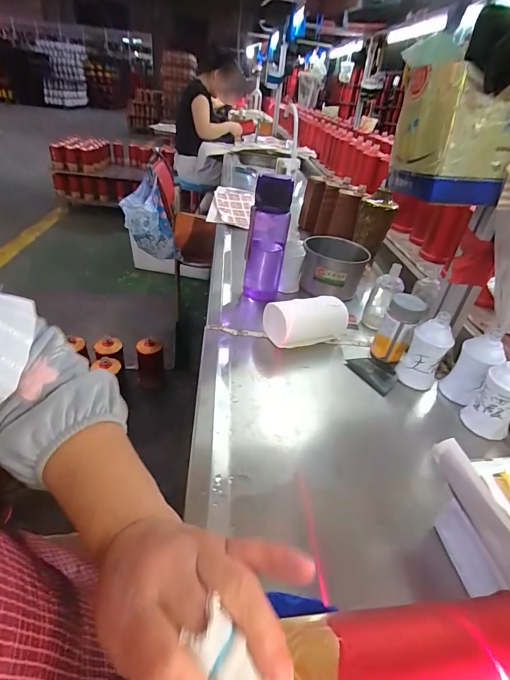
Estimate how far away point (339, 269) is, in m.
0.74
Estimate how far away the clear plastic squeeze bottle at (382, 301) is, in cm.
68.3
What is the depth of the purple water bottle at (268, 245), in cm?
68.3
